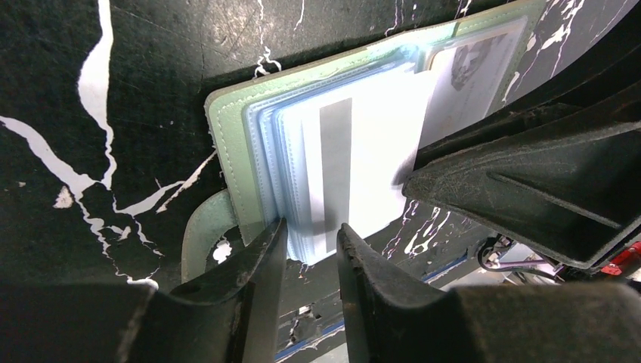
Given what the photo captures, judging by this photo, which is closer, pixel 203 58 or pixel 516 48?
pixel 203 58

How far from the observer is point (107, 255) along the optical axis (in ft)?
0.37

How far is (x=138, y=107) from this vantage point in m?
0.09

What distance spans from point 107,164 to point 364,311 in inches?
3.22

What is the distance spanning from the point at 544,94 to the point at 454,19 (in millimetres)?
49

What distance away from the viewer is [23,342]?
0.03m

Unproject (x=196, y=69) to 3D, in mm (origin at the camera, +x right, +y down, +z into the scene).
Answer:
(-33, -32, 90)

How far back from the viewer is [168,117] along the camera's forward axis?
9.5cm

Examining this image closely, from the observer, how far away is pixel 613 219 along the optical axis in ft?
0.40

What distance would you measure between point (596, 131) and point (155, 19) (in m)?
0.14

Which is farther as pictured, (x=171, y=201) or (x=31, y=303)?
(x=171, y=201)

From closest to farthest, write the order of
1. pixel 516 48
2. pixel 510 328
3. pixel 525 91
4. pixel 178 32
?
pixel 510 328
pixel 178 32
pixel 516 48
pixel 525 91

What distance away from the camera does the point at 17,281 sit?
10.2 centimetres

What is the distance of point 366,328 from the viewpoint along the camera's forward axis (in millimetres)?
60

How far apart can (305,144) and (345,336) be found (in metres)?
0.28

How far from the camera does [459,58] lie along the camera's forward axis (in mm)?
138

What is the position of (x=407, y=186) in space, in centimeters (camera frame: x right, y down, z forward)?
(4.3, 0.1, 15.0)
